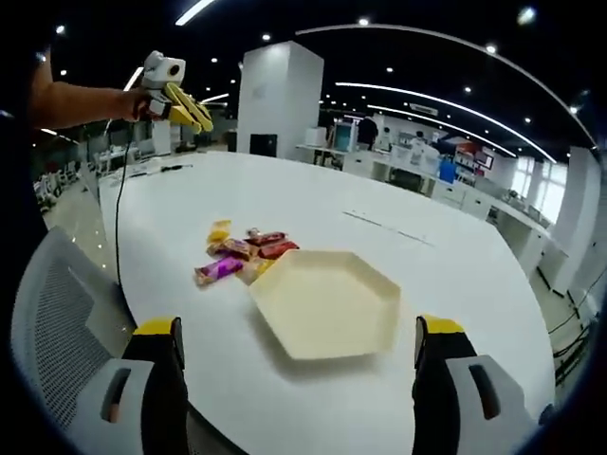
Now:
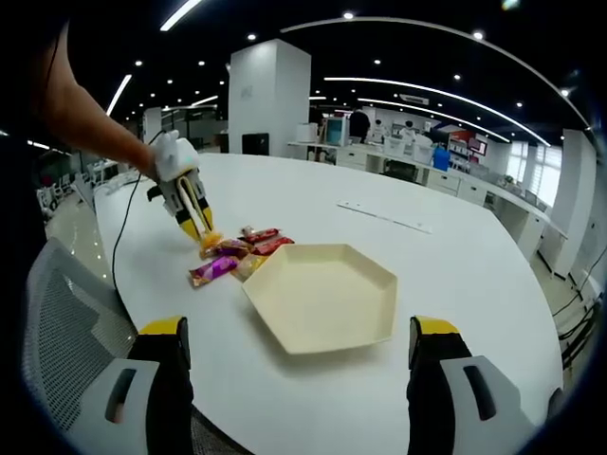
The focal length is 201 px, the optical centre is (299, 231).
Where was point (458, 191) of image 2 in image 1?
[463, 203]
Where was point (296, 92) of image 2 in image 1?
[307, 95]
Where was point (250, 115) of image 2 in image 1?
[260, 115]
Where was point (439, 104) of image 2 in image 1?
[448, 115]
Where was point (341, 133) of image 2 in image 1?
[350, 139]
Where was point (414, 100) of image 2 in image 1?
[424, 109]
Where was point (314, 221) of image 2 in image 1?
[320, 227]
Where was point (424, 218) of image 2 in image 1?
[428, 230]
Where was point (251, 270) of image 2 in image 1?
[257, 273]
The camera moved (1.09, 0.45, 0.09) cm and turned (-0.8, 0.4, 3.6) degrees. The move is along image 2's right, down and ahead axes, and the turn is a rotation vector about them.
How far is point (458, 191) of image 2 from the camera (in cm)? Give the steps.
In image 1: (463, 203)
Lens distortion: too large to triangulate
Depth ≈ 173.0 cm
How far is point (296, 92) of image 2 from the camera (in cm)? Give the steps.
In image 1: (307, 95)
Lens distortion: too large to triangulate
Depth ≈ 271.1 cm
